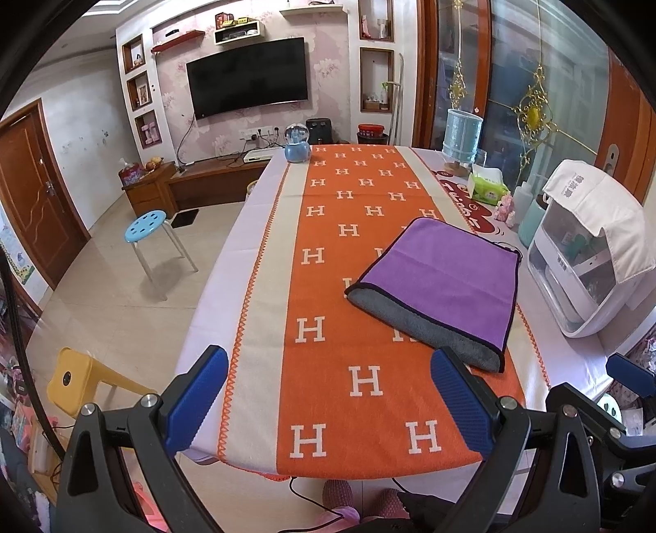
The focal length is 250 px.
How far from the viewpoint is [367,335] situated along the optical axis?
382mm

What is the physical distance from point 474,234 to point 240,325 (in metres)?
0.567

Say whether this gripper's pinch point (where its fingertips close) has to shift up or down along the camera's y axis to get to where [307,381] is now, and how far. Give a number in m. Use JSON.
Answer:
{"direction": "down", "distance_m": 0.111}

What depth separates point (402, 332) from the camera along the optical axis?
0.382 metres

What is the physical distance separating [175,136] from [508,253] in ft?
9.433

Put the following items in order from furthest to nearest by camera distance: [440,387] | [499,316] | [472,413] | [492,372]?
1. [499,316]
2. [492,372]
3. [440,387]
4. [472,413]

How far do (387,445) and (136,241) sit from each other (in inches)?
60.14

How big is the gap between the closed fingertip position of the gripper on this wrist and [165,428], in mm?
90

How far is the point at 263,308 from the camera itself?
42.8 centimetres

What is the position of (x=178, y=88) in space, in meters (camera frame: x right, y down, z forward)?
(-1.437, -1.836, 1.606)

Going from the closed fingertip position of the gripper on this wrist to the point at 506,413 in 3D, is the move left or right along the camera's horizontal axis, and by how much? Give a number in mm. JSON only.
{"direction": "right", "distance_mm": 61}

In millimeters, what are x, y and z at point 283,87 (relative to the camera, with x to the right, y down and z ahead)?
(-380, -1664, 1723)

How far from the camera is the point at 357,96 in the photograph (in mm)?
1759

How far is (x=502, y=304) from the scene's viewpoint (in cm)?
39.9

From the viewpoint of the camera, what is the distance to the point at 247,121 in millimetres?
1981

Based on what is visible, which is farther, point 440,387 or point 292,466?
point 292,466

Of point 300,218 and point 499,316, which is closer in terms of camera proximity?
point 499,316

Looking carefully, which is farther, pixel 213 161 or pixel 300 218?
pixel 213 161

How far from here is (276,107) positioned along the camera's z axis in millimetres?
1908

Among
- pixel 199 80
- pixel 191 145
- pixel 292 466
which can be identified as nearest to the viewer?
pixel 292 466

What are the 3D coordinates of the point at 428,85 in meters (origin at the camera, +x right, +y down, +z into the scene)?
(0.694, -1.312, 1.238)

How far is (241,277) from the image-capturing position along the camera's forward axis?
48.1cm

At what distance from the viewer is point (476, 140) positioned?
693mm

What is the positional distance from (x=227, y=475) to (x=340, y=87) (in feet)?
9.070

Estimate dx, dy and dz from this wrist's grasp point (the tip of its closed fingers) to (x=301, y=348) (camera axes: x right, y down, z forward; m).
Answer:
(-0.038, 0.072, 0.241)

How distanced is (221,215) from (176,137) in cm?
110.2

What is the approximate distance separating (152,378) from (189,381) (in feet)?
4.751
